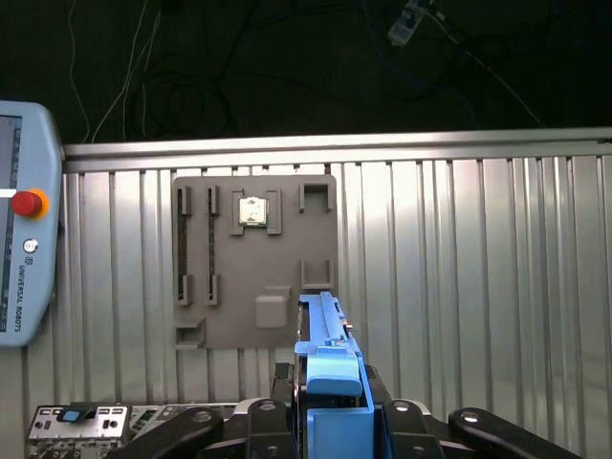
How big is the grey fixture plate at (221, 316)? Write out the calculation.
Physical size ≈ 21.8 cm
Opposite edges: (253, 176), (257, 348)
Size in pixels = √((257 - 253)² + (348 - 176)²) = 172 px
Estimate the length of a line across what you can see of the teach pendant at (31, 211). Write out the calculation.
Physical size ≈ 28.6 cm
Opposite edges: (31, 103), (31, 339)
Size in pixels = 339 - 103 = 236 px
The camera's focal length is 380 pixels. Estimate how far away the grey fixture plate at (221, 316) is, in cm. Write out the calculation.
Distance from the camera = focal length × physical size / size in pixels = 380 × 21.8 / 172 = 48.2 cm
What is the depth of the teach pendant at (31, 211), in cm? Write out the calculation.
Distance from the camera = focal length × physical size / size in pixels = 380 × 28.6 / 236 = 46.1 cm
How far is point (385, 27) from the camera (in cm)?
133.9
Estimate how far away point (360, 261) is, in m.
0.491
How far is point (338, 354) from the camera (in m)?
0.128
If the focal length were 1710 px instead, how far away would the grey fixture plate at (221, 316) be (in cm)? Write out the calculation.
Distance from the camera = focal length × physical size / size in pixels = 1710 × 21.8 / 172 = 216.7 cm
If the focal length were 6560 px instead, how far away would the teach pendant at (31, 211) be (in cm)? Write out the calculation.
Distance from the camera = focal length × physical size / size in pixels = 6560 × 28.6 / 236 = 795.0 cm
